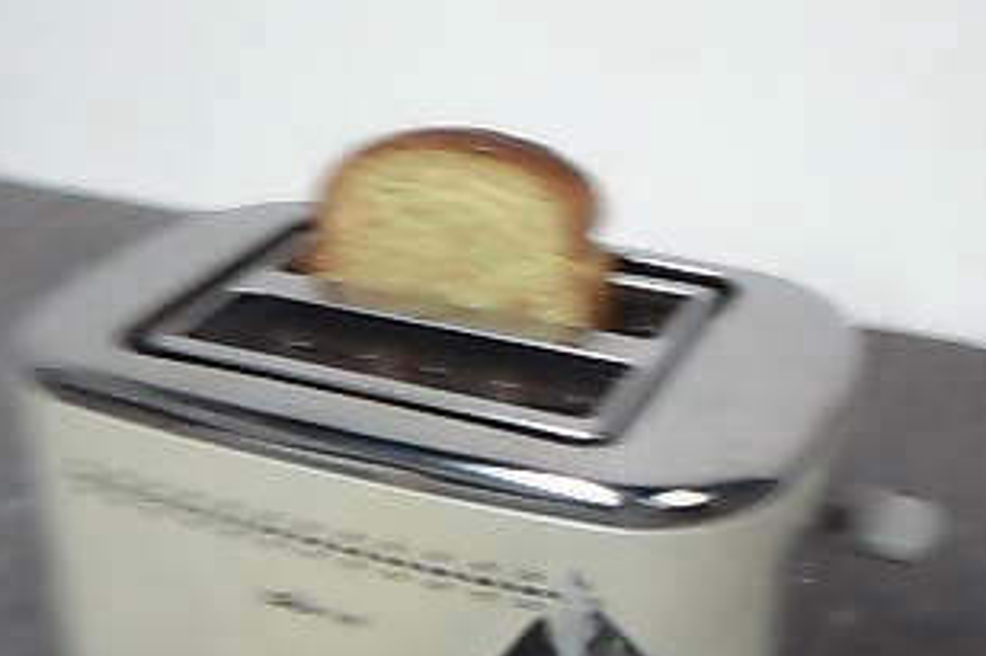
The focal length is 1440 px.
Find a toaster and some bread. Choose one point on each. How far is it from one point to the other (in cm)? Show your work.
Toaster: at (315, 500), depth ≈ 39.2 cm
Bread: at (436, 219), depth ≈ 44.7 cm
Gap in the image plane ≈ 8.7 cm
Depth gap = 44.7 − 39.2 = 5.5 cm
Total distance = √(gap in the image plane² + depth gap²) = √(8.7² + 5.5²) = 10.3 cm
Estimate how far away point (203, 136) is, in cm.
94.6
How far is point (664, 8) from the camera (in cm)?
79.7
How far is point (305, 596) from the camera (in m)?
0.410
